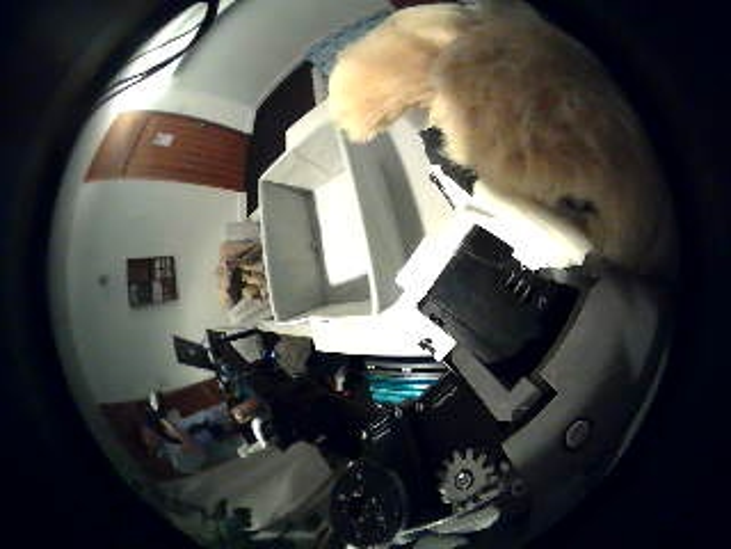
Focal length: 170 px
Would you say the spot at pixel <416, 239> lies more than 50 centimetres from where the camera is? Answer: no
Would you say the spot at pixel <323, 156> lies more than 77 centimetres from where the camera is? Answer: no
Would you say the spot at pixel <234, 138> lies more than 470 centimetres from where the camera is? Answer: no
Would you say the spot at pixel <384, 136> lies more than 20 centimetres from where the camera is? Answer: yes
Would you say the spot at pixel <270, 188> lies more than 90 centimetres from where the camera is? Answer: no
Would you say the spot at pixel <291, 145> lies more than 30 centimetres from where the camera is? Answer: yes
